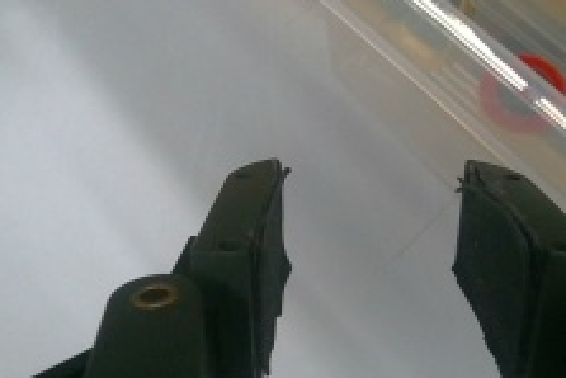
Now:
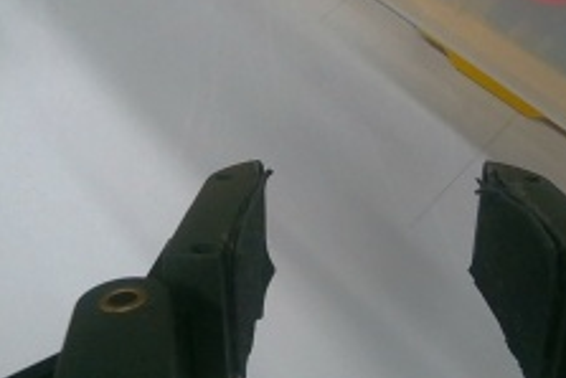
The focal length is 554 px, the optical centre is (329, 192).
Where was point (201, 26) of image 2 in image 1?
[207, 54]
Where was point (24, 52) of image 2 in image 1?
[38, 69]
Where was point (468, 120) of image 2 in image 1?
[447, 163]
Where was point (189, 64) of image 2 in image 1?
[194, 92]
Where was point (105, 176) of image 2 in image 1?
[117, 198]
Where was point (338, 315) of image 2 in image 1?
[323, 338]
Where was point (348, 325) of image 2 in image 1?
[332, 348]
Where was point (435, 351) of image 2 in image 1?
[404, 373]
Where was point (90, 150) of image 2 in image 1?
[102, 173]
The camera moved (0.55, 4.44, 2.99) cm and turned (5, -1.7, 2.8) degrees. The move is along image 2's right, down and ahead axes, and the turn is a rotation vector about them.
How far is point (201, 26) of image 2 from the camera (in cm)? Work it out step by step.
Match in image 1: (207, 54)
Lens distortion: small
Corrected for the turn = (207, 54) rotated by (-5, 1.7, -2.8) degrees = (221, 111)
Shift in y = 111 - 26 = 85 px
Pixels from centre = 111 - 192 = -81 px
Depth = (focal length × move down - pixels from centre × move ahead) / shift = (554 × 4.44 - (-81) × 2.99) / 85 = (2459.76 - (-242.19)) / 85 = 2701.95 / 85 = 31.8 cm
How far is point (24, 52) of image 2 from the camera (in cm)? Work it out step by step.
Match in image 1: (38, 69)
Lens distortion: small
Corrected for the turn = (38, 69) rotated by (-5, 1.7, -2.8) degrees = (58, 134)
Shift in y = 134 - 52 = 82 px
Pixels from centre = 134 - 192 = -58 px
Depth = (focal length × move down - pixels from centre × move ahead) / shift = (554 × 4.44 - (-58) × 2.99) / 82 = (2459.76 - (-173.42)) / 82 = 2633.18 / 82 = 32.1 cm
